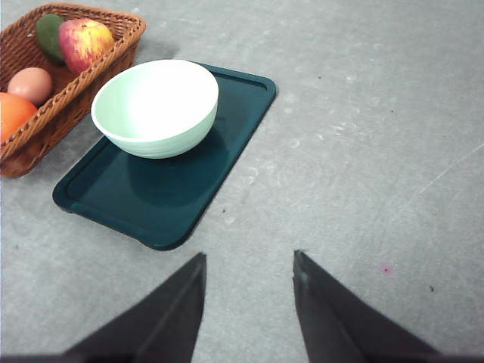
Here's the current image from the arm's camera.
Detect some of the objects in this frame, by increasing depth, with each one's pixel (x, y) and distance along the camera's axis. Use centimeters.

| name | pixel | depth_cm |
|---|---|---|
| dark green tray | [158, 203] | 35.2 |
| orange fruit | [15, 111] | 37.2 |
| brown wicker basket | [73, 96] | 39.0 |
| light green bowl | [160, 109] | 41.6 |
| red yellow apple | [82, 41] | 43.0 |
| brown egg | [35, 85] | 43.1 |
| green avocado | [47, 26] | 47.2 |

